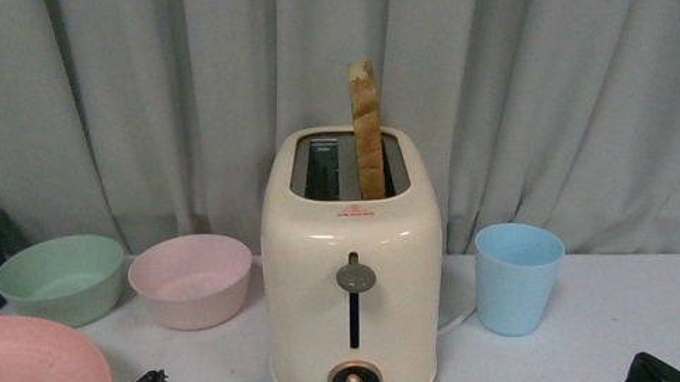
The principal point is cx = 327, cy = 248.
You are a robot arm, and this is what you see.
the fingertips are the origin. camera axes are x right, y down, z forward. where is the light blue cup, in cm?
[15.1, 0.2, 36.3]
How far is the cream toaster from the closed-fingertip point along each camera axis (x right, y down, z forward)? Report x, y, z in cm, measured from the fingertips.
[0.8, 0.0, 24.1]
